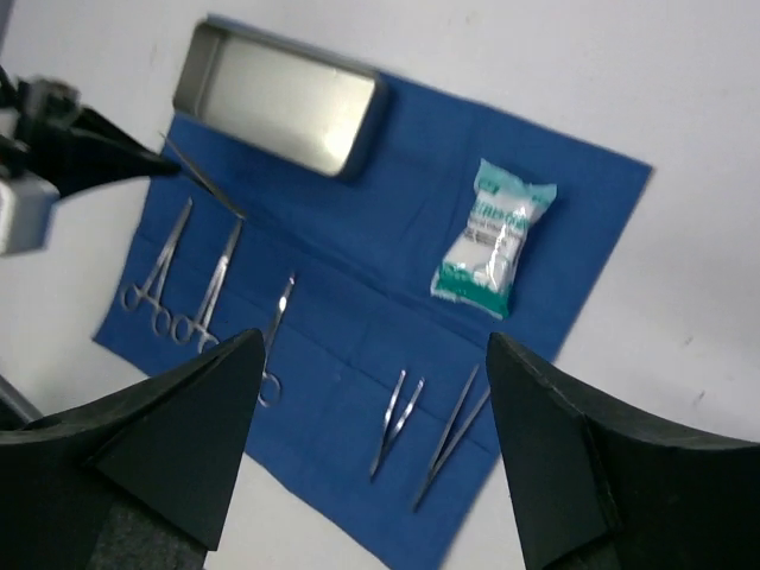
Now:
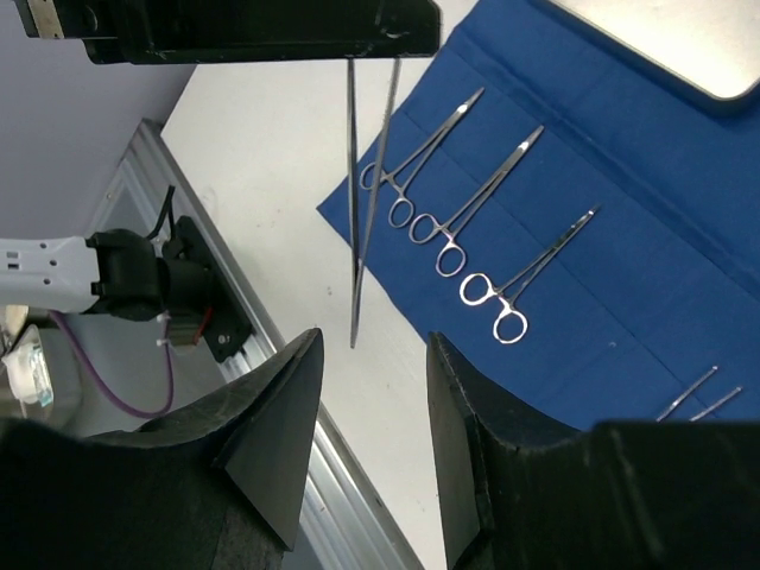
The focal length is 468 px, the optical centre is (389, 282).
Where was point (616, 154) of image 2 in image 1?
[295, 228]
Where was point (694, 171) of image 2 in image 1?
[345, 226]
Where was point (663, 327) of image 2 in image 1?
[365, 351]
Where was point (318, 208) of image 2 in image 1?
[95, 339]
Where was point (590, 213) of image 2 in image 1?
[291, 279]
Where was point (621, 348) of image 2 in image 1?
[345, 378]
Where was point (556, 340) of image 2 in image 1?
[302, 388]
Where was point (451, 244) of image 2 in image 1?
[206, 335]
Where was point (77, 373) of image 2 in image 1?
out of view
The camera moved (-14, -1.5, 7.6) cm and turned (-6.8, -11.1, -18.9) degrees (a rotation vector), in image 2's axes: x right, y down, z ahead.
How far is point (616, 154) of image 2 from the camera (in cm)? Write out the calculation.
Match in image 1: (295, 228)
Lens distortion: small
With the camera's turn undone = (295, 228) rotated by (6.8, 11.1, 18.9) degrees = (416, 160)
Disparity in x = 416 - 616 = -200 px
Pixels from centre = 416 - 389 = 27 px
Depth = (focal length * move right - pixels from centre * move ahead) / disparity = (468 * (-14) - 27 * 7.6) / (-200) = (-6552 - 205.2) / (-200) = -6757.2 / (-200) = 33.8 cm
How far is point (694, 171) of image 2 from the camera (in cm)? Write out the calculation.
Match in image 1: (345, 226)
Lens distortion: small
With the camera's turn undone = (345, 226) rotated by (6.8, 11.1, 18.9) degrees = (465, 172)
Disparity in x = 465 - 694 = -229 px
Pixels from centre = 465 - 389 = 76 px
Depth = (focal length * move right - pixels from centre * move ahead) / disparity = (468 * (-14) - 76 * 7.6) / (-229) = (-6552 - 577.6) / (-229) = -7129.6 / (-229) = 31.1 cm
